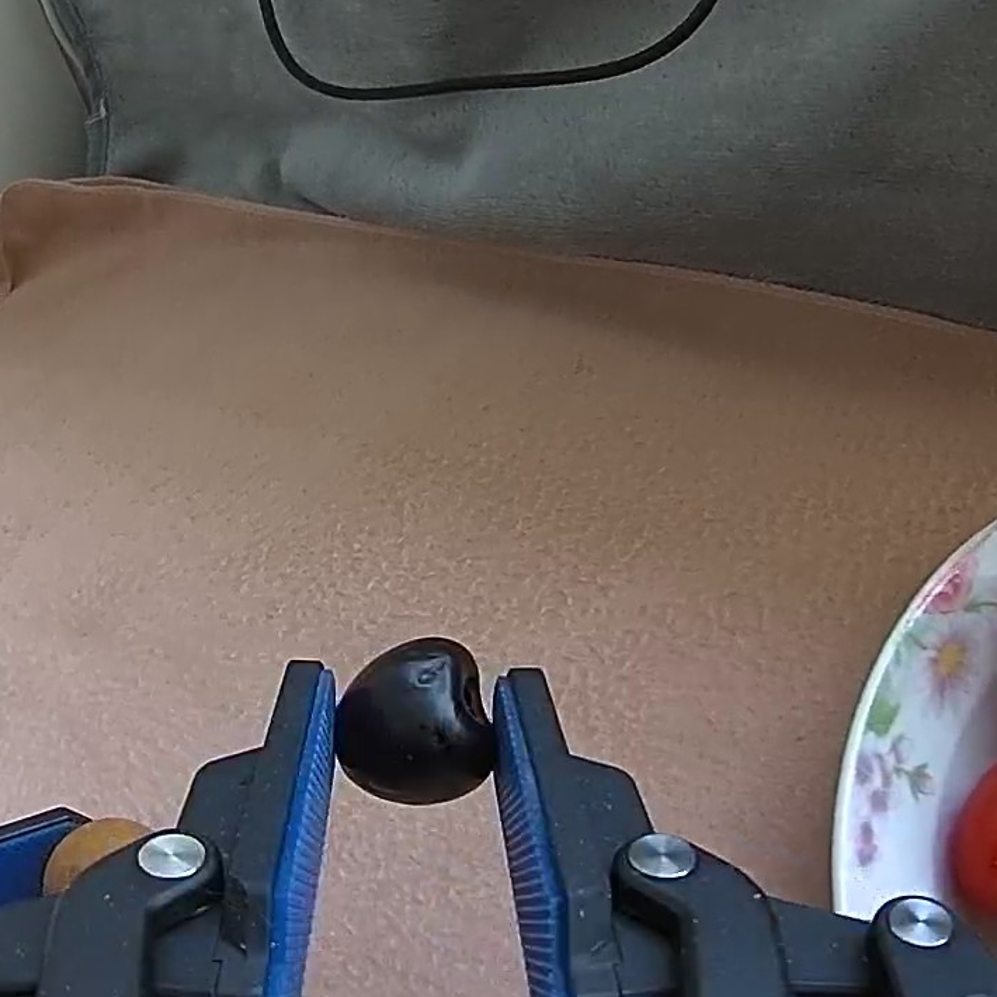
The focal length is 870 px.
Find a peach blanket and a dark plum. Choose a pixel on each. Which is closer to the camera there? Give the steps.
Peach blanket: at (259, 458), depth: about 28.5 cm
Dark plum: at (413, 739), depth: about 11.5 cm
Compare the depths: 11.5 < 28.5
Closer: dark plum
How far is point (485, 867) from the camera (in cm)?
17.9
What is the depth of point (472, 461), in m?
0.261
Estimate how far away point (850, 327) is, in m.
0.242
